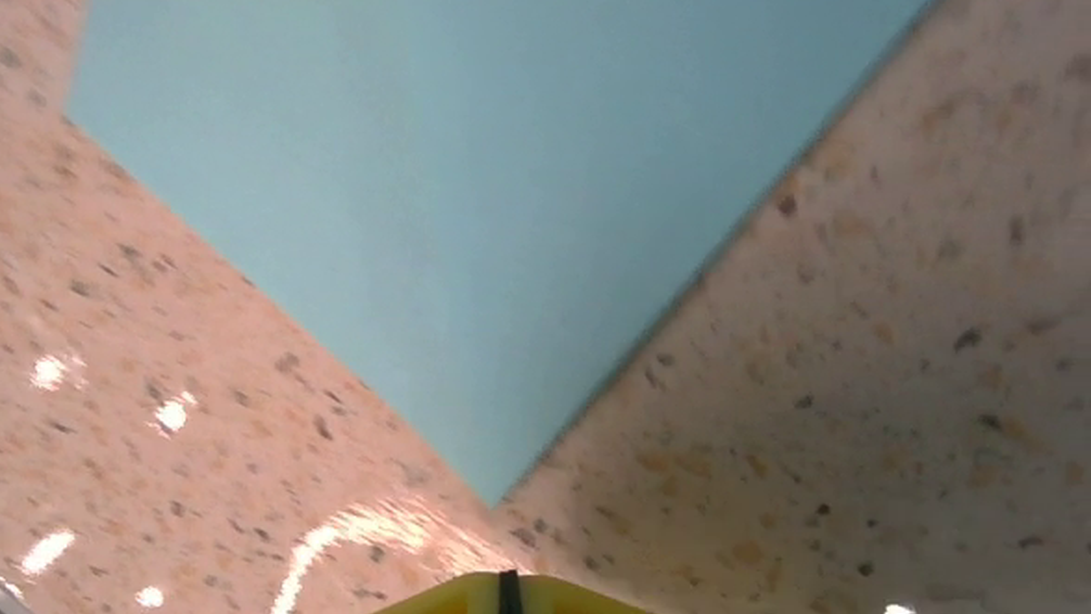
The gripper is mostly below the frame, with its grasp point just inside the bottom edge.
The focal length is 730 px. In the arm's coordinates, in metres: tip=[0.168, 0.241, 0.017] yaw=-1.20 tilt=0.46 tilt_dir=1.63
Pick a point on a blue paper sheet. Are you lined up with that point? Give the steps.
Blue paper sheet: pixel (470, 119)
Going straight down, the gripper lands at: (547, 555)
Offset right in the image ≈ -0.010 m
Offset up in the image ≈ 0.060 m
Image right, in the arm's axes = (cos(yaw), sin(yaw)) = (cos(-1.20), sin(-1.20)) = (0.362, -0.932)
Image up, in the arm's axes = (-sin(yaw), cos(yaw)) = (0.932, 0.362)
Move = offset right × image right + offset up × image up = -0.010 × (0.362, -0.932) + 0.060 × (0.932, 0.362) = (0.052, 0.031) m
Target = tip + move = (0.168, 0.241) + (0.052, 0.031) = (0.220, 0.272) m
Length of the move = √(0.052² + 0.031²) = 0.061 m
Lined up (within 0.02 m)? 0.061 ≥ 0.02, so no
